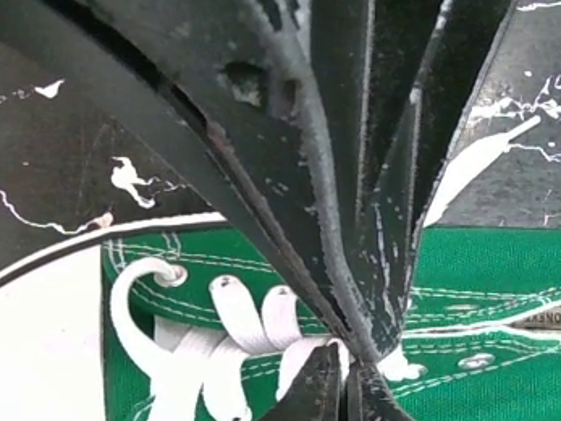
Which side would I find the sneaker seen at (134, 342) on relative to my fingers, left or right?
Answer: left
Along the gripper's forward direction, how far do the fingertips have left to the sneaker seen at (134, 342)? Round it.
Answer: 2 centimeters
